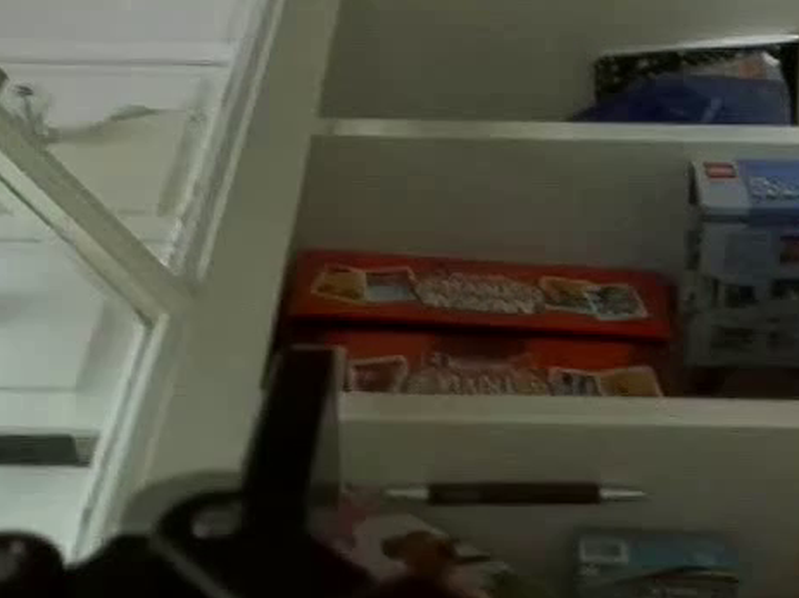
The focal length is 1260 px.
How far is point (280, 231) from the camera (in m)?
0.684
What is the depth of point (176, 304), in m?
0.570
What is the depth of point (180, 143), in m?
0.789
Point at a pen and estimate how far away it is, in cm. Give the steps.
Position in the image: (477, 490)
Opposite edges: (383, 491), (646, 496)
Size in the image = √((646 - 383)² + (496 - 491)²) = 263 px
Real size ≈ 14.1 cm
Distance from the camera = focal length × real size / size in the image = 1260 × 14.1 / 263 = 67.6 cm
